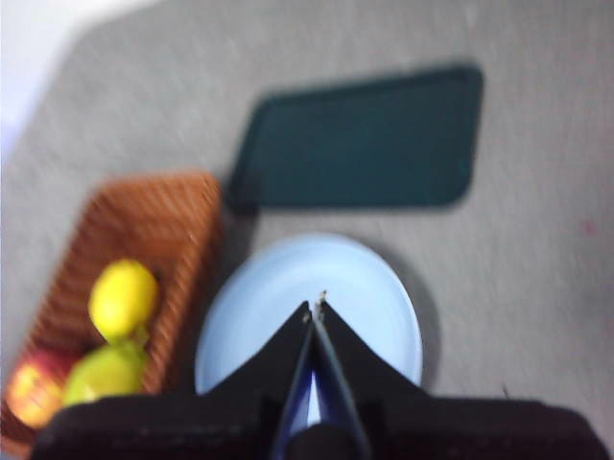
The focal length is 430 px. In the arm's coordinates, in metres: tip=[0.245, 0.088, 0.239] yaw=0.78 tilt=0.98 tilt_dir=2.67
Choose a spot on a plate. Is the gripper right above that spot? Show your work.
Plate: pixel (289, 298)
Going straight down, the gripper lands at: (453, 426)
Error right in the picture ≈ -0.130 m
Error up in the picture ≈ 0.113 m
Picture right, in the arm's axes = (cos(yaw), sin(yaw)) = (cos(0.78), sin(0.78)) = (0.711, 0.703)
Picture up, in the arm's axes = (-sin(yaw), cos(yaw)) = (-0.703, 0.711)
Move = error right · picture right + error up · picture up = -0.130 · (0.711, 0.703) + 0.113 · (-0.703, 0.711) = (-0.172, -0.011) m
Target = tip + move = (0.245, 0.088) + (-0.172, -0.011) = (0.073, 0.077) m
Length of the move = √((-0.172)² + (-0.011)²) = 0.172 m
Lined up (within 0.02 m)? 0.172 ≥ 0.02, so no
